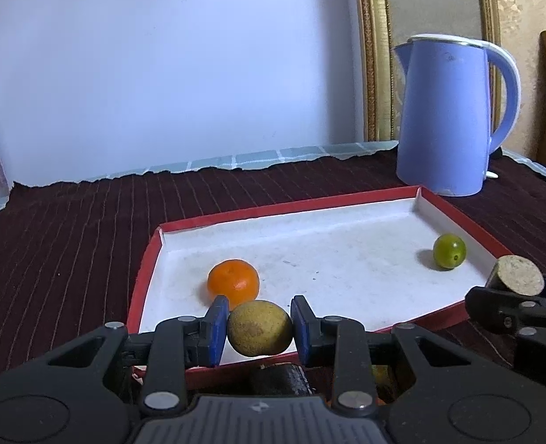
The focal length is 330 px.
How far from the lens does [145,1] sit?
2.271 feet

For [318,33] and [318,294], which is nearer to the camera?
[318,294]

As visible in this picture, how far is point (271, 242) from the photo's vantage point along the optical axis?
35.1cm

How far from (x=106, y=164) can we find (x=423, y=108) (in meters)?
0.866

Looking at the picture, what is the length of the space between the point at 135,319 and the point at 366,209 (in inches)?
10.75

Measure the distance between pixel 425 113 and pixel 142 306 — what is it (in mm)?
426

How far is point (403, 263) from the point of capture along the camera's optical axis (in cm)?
29.9

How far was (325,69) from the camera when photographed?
0.797 metres

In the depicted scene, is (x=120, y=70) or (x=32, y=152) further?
(x=32, y=152)

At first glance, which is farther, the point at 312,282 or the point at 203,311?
the point at 312,282

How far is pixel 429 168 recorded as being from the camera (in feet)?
1.435

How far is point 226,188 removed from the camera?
0.495 m

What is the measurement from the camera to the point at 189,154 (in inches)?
35.41

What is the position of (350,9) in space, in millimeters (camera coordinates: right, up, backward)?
(201, 537, -697)

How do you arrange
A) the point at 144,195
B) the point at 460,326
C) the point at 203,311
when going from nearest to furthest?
1. the point at 460,326
2. the point at 203,311
3. the point at 144,195

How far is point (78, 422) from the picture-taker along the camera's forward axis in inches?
1.82

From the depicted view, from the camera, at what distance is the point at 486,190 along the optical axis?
1.432ft

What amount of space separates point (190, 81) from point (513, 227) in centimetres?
80.1

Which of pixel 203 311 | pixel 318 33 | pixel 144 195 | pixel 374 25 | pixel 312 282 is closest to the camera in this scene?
pixel 203 311

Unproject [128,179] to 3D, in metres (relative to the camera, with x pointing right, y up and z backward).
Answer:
(-0.271, 0.081, -0.576)

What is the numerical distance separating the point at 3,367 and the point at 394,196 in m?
0.448

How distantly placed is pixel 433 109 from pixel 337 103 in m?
0.469

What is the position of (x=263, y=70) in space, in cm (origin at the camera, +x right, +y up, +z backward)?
(-2.3, 39.6, -80.0)
